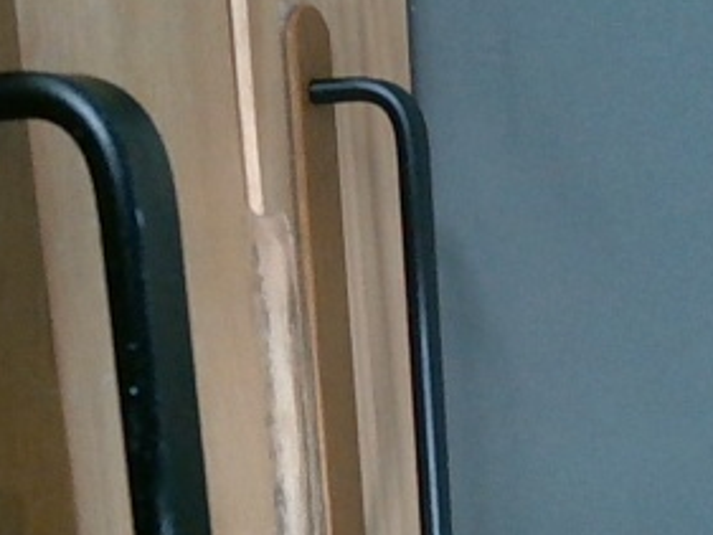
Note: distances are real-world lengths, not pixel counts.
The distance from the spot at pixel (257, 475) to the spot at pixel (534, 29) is 223 mm.
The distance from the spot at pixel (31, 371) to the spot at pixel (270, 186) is 114 mm.
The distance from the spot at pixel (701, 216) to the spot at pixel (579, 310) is 62 mm.
